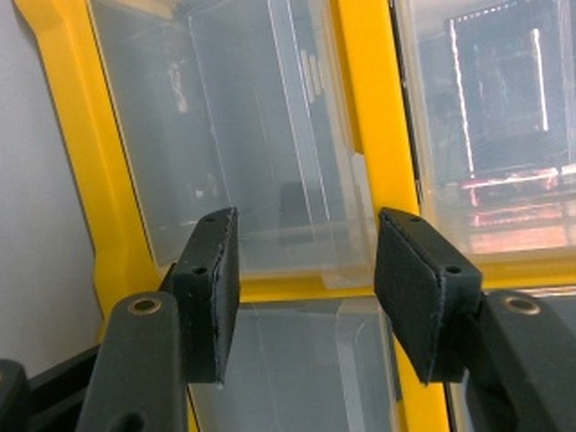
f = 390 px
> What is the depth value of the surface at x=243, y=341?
13 cm or so.
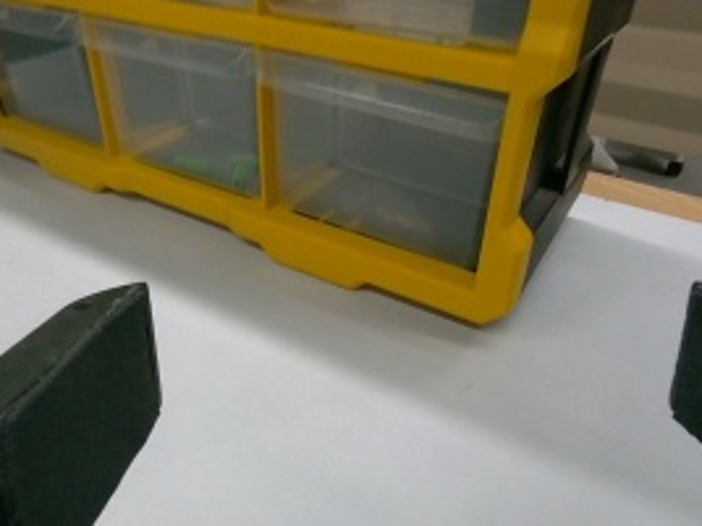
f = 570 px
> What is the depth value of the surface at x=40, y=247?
31 cm or so.
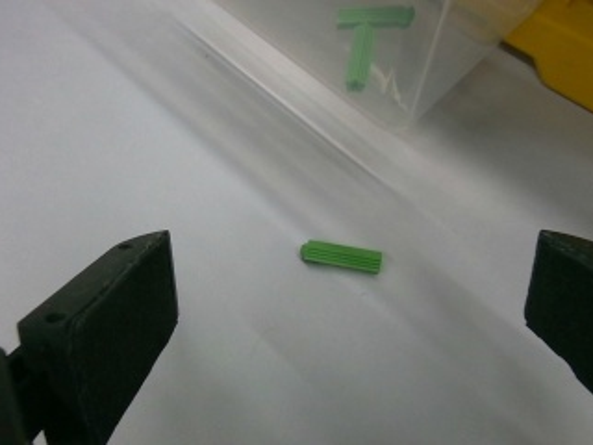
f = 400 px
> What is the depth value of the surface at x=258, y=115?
15 cm or so.
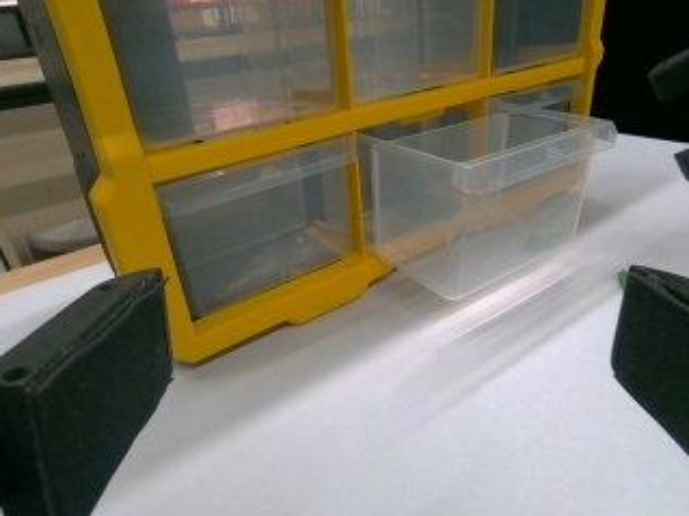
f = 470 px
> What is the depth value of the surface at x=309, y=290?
29 cm or so.
